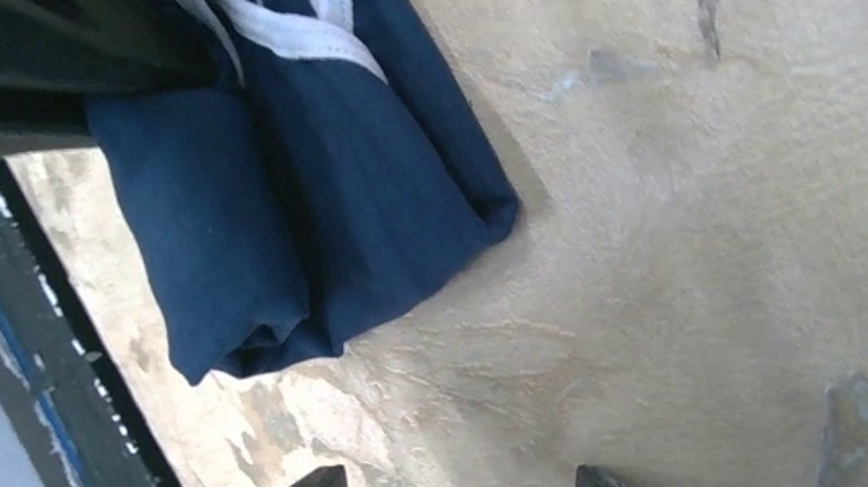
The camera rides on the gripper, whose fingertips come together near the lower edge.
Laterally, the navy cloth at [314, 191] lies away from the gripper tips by 3.1cm left.
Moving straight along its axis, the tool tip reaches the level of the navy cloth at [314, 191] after 4.9cm.
